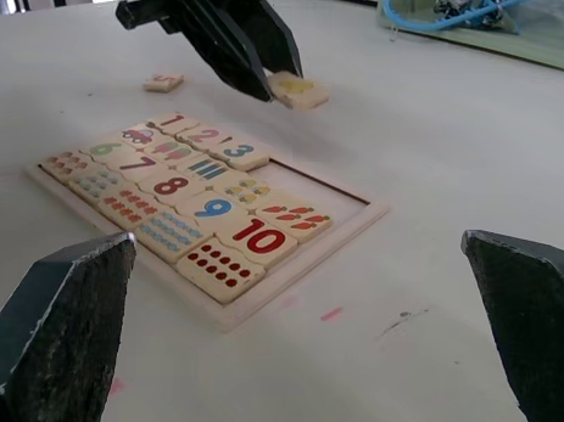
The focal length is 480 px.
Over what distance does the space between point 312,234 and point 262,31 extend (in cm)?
12.5

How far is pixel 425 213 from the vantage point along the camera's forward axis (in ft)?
0.877

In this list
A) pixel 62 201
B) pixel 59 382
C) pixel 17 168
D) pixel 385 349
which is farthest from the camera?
pixel 17 168

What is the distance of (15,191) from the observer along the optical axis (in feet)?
0.929

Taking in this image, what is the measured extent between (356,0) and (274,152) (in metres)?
0.512

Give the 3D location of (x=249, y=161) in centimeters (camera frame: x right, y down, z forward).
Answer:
(-2.1, -3.1, 30.3)

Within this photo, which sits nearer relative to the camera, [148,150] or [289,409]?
[289,409]

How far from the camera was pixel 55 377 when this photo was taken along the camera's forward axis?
6.3cm

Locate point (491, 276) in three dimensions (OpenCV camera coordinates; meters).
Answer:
(0.040, 0.013, 0.093)

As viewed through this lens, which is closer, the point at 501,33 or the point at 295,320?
the point at 295,320

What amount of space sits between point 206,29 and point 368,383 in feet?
0.620

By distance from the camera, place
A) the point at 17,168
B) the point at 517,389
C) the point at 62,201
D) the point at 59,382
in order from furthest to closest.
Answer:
the point at 17,168, the point at 62,201, the point at 517,389, the point at 59,382

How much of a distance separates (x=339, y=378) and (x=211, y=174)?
0.515 feet

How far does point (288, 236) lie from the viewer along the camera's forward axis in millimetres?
242

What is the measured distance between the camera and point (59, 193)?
0.277 metres

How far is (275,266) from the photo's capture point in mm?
229

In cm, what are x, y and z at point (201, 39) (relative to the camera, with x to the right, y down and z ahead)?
(-4.4, -9.2, 25.5)

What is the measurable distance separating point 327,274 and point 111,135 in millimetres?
203

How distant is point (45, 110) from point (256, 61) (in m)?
0.230

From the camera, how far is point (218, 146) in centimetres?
32.1

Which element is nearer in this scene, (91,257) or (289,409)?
(91,257)

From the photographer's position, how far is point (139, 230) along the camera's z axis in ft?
0.805

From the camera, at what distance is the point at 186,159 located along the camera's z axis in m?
0.309
